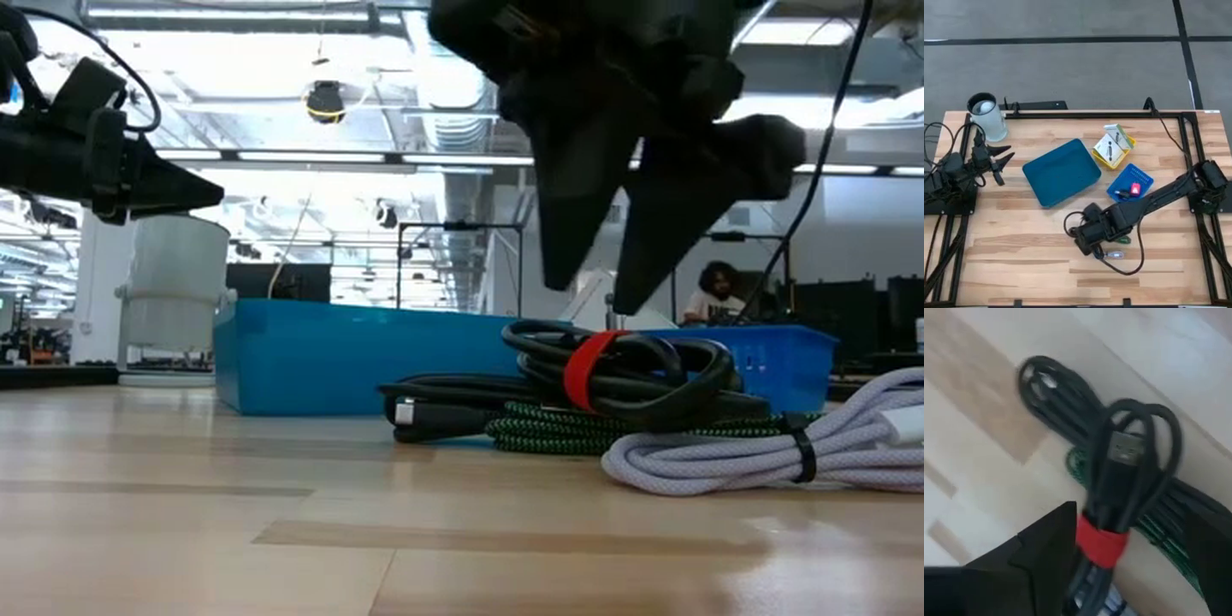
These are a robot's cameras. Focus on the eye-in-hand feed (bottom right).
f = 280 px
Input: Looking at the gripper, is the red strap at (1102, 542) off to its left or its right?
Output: Confirmed: left.
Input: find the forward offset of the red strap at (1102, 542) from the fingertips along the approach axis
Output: About 0.011 metres, forward only.
